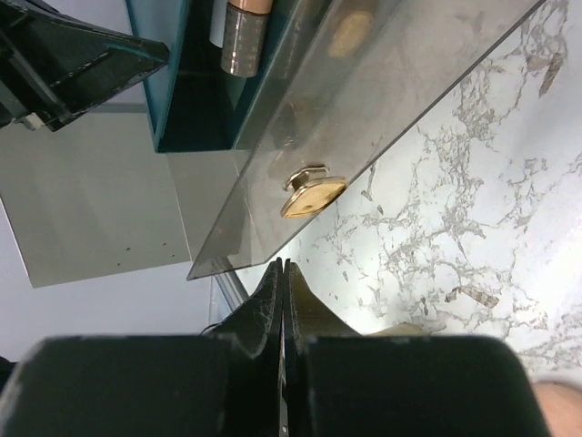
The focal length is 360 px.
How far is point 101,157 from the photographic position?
0.423 metres

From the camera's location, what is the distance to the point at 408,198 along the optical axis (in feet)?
0.917

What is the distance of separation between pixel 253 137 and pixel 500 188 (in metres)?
0.229

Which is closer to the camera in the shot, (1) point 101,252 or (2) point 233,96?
(2) point 233,96

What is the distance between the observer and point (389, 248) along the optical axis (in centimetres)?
30.5

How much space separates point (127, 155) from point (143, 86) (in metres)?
0.116

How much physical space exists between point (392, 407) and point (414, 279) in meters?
0.272

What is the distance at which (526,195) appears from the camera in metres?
0.201

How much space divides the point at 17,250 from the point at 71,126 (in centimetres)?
34.3

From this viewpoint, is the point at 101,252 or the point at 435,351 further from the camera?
the point at 101,252

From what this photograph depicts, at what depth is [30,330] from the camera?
684 millimetres

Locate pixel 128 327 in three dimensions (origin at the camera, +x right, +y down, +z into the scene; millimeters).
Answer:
(-361, 243, 795)

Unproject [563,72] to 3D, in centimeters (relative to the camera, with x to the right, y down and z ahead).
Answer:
(14.0, -7.5, 17.9)

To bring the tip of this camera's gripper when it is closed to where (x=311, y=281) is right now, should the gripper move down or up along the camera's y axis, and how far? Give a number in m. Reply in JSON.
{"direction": "down", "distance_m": 0.055}

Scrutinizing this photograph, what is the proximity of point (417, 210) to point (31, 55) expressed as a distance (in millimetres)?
289

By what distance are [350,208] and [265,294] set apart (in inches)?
9.97

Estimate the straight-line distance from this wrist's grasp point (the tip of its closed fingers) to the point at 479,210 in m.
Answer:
0.150

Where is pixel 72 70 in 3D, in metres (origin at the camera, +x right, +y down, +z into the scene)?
(-0.148, -0.101, 0.240)

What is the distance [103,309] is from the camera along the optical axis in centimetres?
74.2

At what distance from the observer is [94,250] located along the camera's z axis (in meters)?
0.505

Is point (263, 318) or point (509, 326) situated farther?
point (509, 326)

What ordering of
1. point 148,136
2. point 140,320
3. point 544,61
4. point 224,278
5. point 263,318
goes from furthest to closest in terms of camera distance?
1. point 140,320
2. point 224,278
3. point 148,136
4. point 544,61
5. point 263,318

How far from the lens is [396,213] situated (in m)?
0.293

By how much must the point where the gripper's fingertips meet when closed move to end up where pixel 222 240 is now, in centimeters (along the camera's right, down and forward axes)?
(-4.3, -0.6, 8.8)

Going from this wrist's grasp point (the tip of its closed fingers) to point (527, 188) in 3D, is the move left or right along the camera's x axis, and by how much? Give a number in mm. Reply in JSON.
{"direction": "right", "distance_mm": 138}

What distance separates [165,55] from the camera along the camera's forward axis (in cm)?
25.1

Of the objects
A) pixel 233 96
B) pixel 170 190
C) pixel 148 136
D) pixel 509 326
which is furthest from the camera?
pixel 170 190
